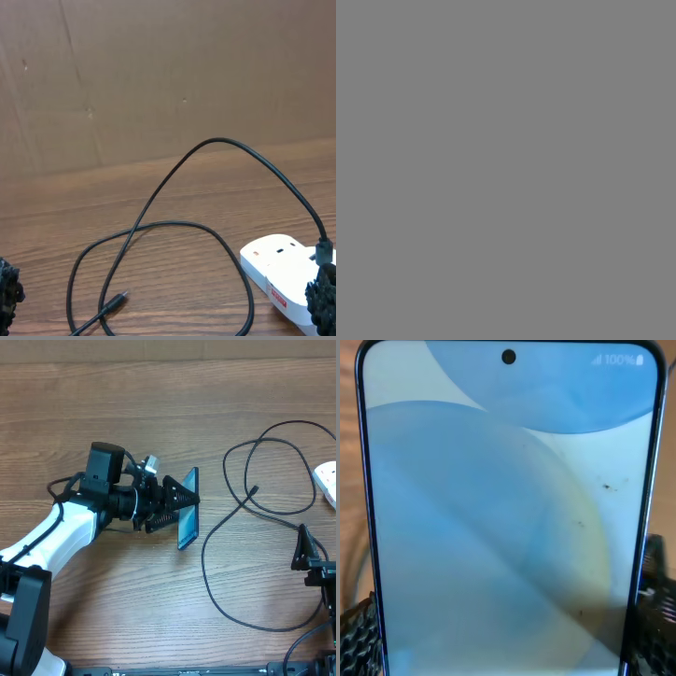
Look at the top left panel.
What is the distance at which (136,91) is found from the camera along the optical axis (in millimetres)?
588

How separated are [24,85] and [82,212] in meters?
0.289

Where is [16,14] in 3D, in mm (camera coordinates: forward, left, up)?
(537, 271, 274)

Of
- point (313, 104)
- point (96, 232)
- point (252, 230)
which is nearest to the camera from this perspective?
point (252, 230)

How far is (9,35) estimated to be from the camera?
552mm

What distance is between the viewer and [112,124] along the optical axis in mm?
617

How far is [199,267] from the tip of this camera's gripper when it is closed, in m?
0.267

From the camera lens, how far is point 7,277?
0.290 ft

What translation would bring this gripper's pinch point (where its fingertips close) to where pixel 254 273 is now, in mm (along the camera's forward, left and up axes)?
(209, -88, -71)

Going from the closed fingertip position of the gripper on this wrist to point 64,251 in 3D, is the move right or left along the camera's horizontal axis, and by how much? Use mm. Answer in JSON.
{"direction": "left", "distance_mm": 140}

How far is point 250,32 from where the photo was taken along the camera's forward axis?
537 mm

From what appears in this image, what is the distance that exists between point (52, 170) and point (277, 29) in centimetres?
52.9

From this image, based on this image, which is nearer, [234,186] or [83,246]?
[83,246]

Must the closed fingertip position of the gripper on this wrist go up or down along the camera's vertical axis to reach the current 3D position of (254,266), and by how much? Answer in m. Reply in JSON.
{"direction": "down", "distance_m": 0.064}

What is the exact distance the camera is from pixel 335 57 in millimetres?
550

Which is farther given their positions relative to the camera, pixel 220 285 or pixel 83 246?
pixel 83 246

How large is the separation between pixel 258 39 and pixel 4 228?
541mm

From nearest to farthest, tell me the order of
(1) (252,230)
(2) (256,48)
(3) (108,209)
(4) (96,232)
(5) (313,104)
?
(1) (252,230)
(4) (96,232)
(3) (108,209)
(2) (256,48)
(5) (313,104)

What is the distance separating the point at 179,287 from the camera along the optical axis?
1.063 ft

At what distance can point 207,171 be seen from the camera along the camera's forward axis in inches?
21.84

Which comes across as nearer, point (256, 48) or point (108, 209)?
point (108, 209)

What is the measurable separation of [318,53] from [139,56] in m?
0.328

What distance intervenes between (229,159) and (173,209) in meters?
0.185

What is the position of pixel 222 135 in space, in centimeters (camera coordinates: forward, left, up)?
(61.8, -11.1, 6.8)

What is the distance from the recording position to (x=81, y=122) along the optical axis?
0.617 meters

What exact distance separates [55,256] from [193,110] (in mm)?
363

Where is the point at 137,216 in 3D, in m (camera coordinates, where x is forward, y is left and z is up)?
(0.458, 0.046, -0.074)
